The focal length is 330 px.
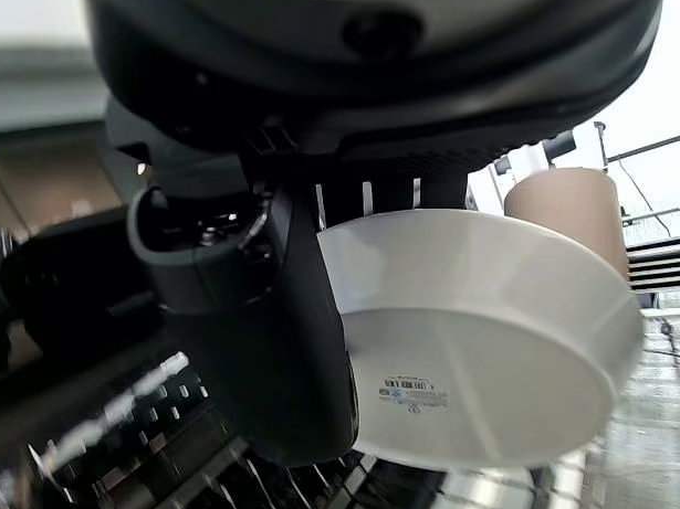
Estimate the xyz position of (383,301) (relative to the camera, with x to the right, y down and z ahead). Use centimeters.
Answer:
(1.2, 1.4, 9.6)

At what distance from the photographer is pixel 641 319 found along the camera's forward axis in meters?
0.115

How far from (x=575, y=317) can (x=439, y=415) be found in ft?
0.214

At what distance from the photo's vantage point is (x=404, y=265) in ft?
0.323

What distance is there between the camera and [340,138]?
56 millimetres

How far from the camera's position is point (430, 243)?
99mm

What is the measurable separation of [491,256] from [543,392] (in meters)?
0.055

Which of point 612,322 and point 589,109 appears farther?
point 612,322

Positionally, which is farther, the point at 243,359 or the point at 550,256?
the point at 550,256

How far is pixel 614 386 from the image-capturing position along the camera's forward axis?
10.5 cm

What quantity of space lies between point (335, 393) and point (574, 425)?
0.346 feet

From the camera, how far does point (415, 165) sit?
7.5 cm

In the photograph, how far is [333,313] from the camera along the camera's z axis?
0.256 ft

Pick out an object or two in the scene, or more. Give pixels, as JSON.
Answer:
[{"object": "bowl", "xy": [489, 343]}]

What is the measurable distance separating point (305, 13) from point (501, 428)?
152 mm

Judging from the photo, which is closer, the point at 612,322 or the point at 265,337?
the point at 265,337

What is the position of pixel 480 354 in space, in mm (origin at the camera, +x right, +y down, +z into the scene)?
(44, 31, 103)

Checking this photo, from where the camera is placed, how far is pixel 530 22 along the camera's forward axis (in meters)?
0.042
